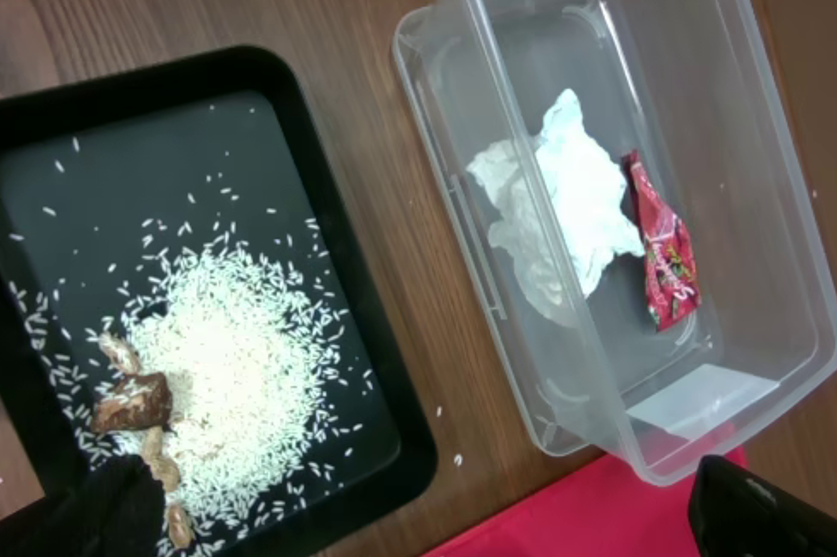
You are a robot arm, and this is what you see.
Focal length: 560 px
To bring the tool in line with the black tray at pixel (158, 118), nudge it left.
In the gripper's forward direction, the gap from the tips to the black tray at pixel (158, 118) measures 10 inches.
